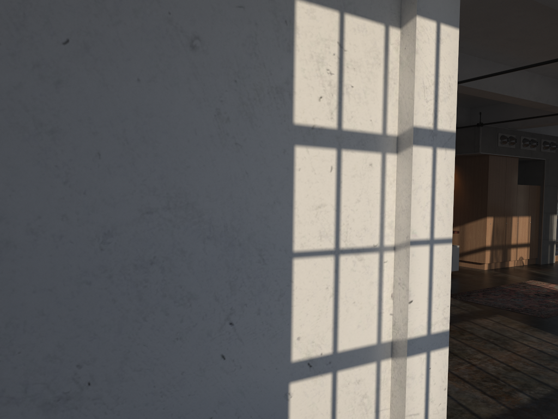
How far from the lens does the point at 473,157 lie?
11576 millimetres

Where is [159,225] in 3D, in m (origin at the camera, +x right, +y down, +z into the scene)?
(-0.65, 0.02, 2.26)

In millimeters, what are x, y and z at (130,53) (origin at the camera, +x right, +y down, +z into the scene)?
(-752, -741, 2145)

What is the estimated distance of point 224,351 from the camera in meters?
2.48

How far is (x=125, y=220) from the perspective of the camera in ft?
7.12

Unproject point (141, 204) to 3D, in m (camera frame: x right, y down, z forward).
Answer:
(-0.72, -0.07, 2.21)

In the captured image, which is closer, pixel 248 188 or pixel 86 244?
pixel 86 244

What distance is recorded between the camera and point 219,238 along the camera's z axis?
7.98ft

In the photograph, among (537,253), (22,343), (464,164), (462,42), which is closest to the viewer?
(22,343)

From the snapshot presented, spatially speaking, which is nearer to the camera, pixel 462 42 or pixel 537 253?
pixel 462 42

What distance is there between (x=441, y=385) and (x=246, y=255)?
1.70 m

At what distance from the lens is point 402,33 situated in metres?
3.04

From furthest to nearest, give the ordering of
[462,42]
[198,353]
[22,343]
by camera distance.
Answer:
[462,42] → [198,353] → [22,343]

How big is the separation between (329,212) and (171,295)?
1.02 metres

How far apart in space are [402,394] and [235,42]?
232 centimetres

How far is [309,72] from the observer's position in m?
2.68

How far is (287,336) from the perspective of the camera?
2695 millimetres

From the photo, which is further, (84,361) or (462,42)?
(462,42)

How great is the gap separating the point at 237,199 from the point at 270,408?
1166mm

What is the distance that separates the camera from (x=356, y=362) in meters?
2.99

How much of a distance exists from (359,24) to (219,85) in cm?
102

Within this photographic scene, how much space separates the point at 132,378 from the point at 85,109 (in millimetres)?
1220

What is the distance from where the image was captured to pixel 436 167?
311 centimetres
